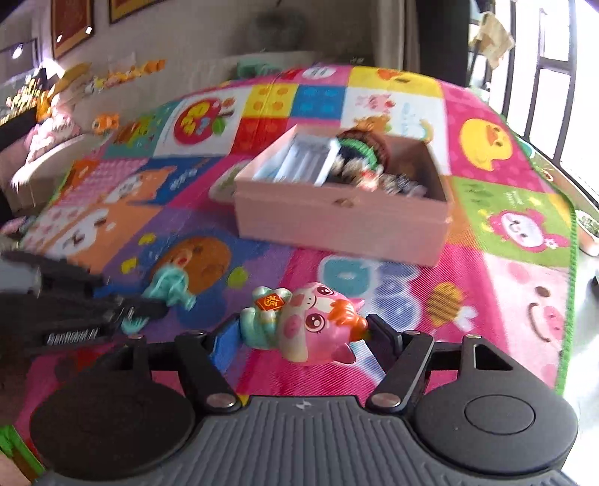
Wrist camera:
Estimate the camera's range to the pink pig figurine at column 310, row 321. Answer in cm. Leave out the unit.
11.9

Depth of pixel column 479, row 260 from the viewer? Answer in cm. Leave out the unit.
25.7

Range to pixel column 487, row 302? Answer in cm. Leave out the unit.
21.3

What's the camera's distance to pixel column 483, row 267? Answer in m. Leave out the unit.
0.249

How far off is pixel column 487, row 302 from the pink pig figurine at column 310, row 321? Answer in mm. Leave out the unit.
191

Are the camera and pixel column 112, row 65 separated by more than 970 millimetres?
Yes.

